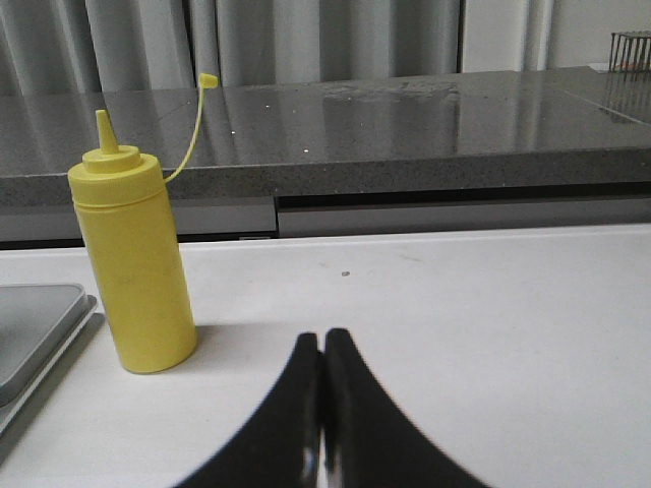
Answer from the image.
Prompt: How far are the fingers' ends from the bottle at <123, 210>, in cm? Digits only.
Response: 26.3

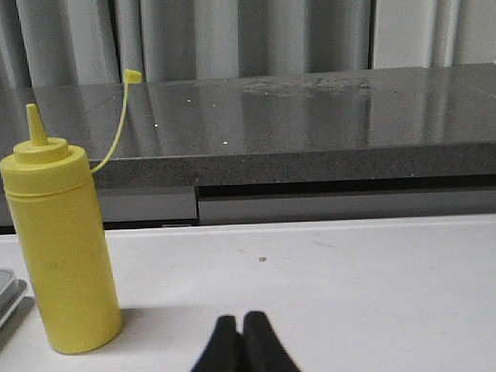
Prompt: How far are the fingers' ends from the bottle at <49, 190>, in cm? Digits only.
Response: 26.3

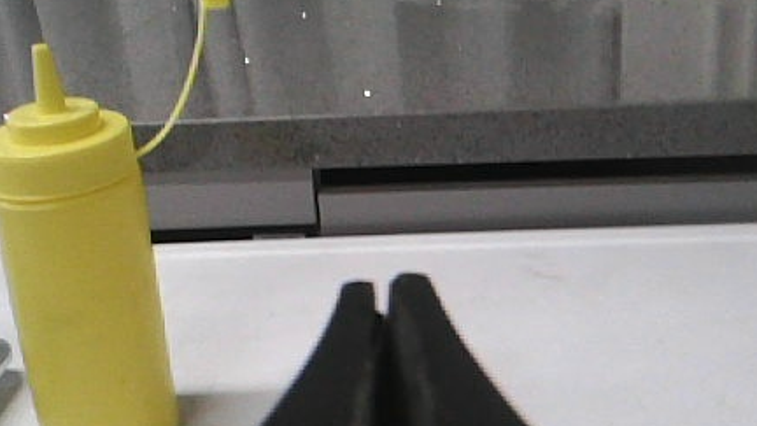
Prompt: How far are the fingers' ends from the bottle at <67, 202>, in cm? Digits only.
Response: 27.1

